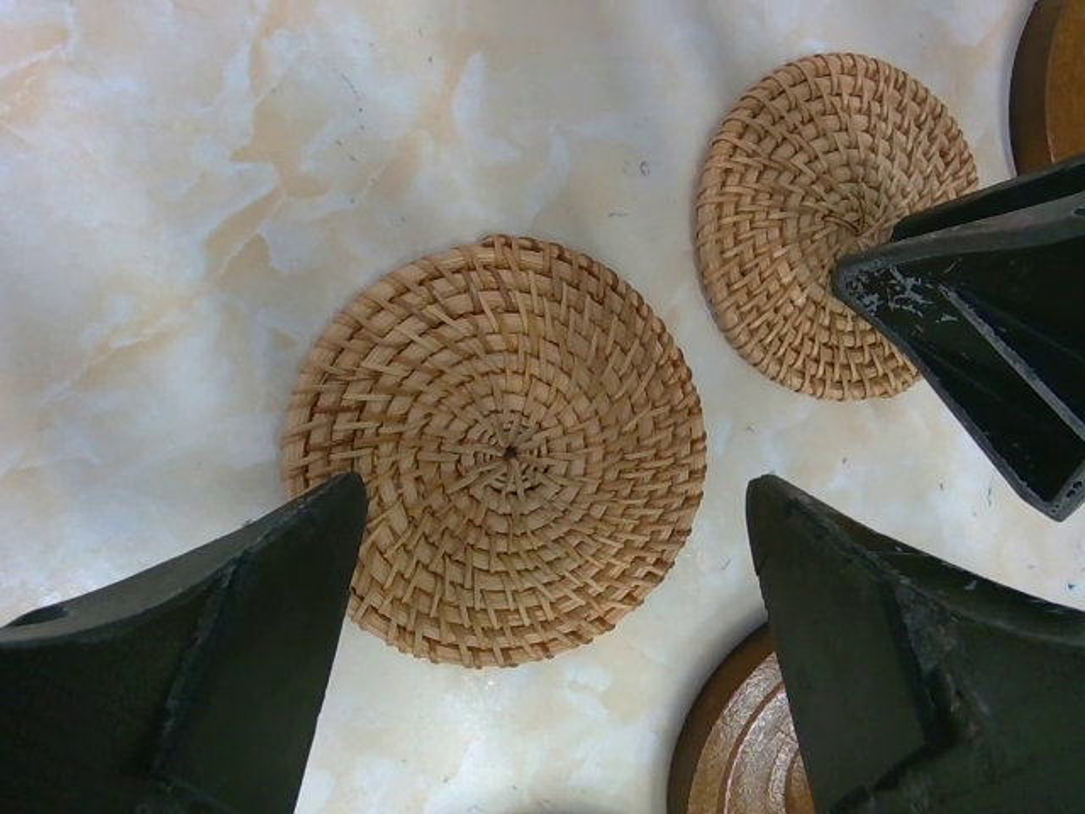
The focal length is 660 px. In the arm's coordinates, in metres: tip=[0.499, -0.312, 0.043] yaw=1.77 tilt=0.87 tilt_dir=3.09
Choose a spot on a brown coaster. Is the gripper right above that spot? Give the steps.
Brown coaster: pixel (1048, 66)
Where the gripper would land: (536, 482)
Error right in the image ≈ 0.157 m
Error up in the image ≈ 0.119 m
Image right, in the arm's axes = (cos(yaw), sin(yaw)) = (cos(1.77), sin(1.77)) = (-0.198, 0.980)
Image up, in the arm's axes = (-sin(yaw), cos(yaw)) = (-0.980, -0.198)
Move = error right * image right + error up * image up = 0.157 * (-0.198, 0.980) + 0.119 * (-0.980, -0.198) = (-0.148, 0.130) m
Goal = tip + move = (0.499, -0.312) + (-0.148, 0.130) = (0.351, -0.182) m
Distance to move = sqrt((-0.148)^2 + 0.130^2) = 0.197 m
Lined up (within 0.02 m)? 0.197 >= 0.02, so no
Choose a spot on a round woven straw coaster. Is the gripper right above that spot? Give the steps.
Round woven straw coaster: pixel (506, 394)
Where the gripper would land: (536, 482)
Error right in the image ≈ -0.008 m
Error up in the image ≈ 0.022 m
Image right, in the arm's axes = (cos(yaw), sin(yaw)) = (cos(1.77), sin(1.77)) = (-0.198, 0.980)
Image up, in the arm's axes = (-sin(yaw), cos(yaw)) = (-0.980, -0.198)
Move = error right * image right + error up * image up = -0.008 * (-0.198, 0.980) + 0.022 * (-0.980, -0.198) = (-0.020, -0.012) m
Goal = tip + move = (0.499, -0.312) + (-0.020, -0.012) = (0.479, -0.324) m
Distance to move = sqrt((-0.020)^2 + (-0.012)^2) = 0.023 m
Lined up (within 0.02 m)? 0.023 >= 0.02, so no
